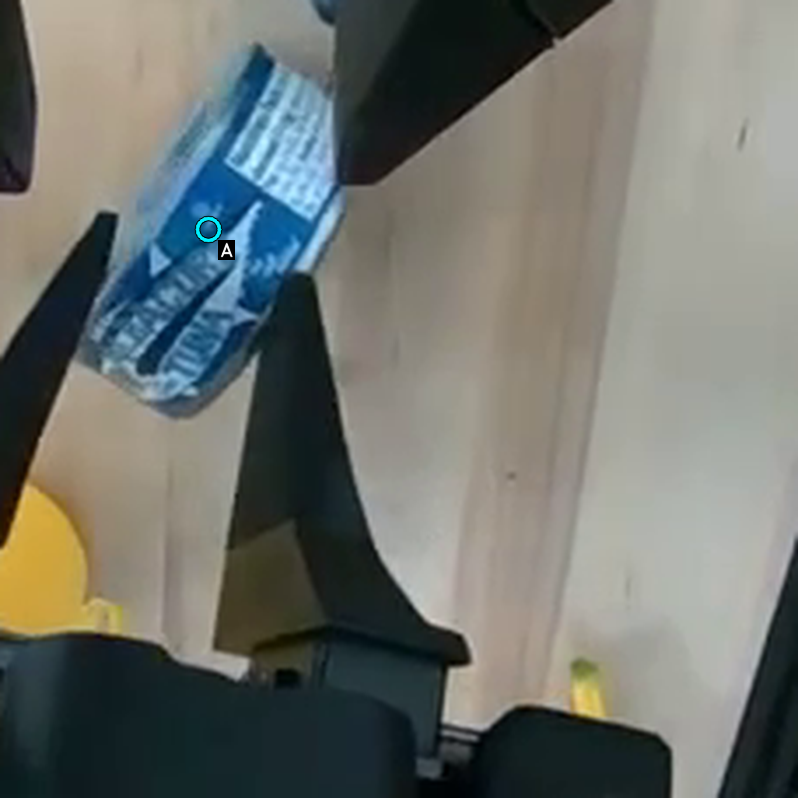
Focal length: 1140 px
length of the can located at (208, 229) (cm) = 8
